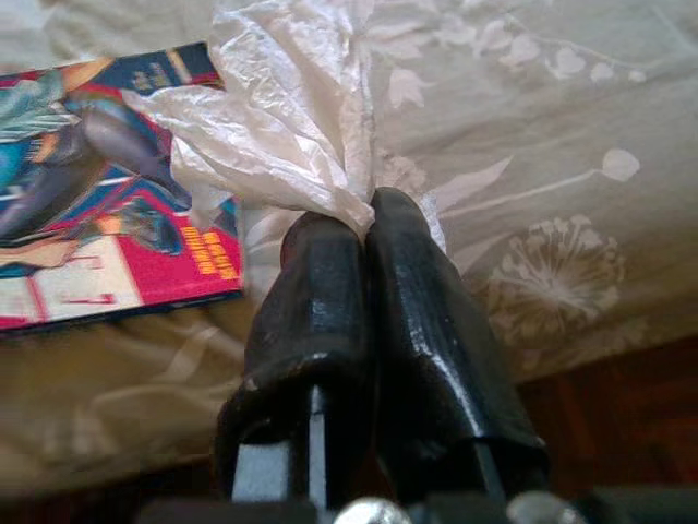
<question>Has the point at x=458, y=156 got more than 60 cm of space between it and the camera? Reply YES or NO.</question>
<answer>NO</answer>
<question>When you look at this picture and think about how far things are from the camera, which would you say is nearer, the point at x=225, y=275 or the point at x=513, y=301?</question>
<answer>It looks like the point at x=225, y=275 is nearer.</answer>
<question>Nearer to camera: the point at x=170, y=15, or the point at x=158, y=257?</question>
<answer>The point at x=158, y=257 is closer to the camera.</answer>
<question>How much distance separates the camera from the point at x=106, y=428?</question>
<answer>Somewhere near 24.2 cm.</answer>
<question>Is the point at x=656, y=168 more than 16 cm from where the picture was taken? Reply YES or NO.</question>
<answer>YES</answer>
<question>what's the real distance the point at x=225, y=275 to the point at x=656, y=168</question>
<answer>About 26.7 cm.</answer>
